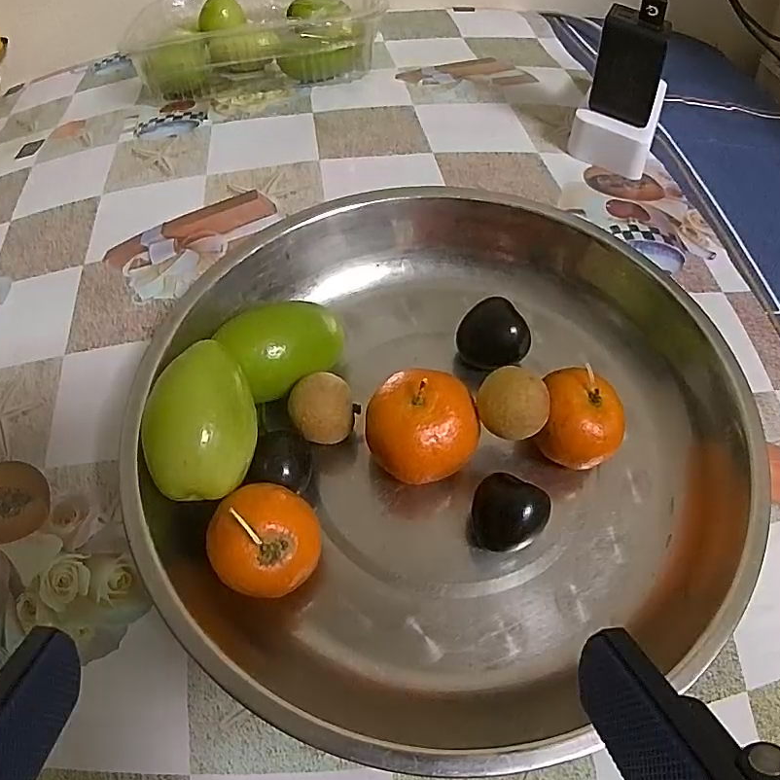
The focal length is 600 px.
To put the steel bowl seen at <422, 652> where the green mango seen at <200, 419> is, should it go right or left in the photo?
left
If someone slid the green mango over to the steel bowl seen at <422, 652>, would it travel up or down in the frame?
down
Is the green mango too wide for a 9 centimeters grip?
nope
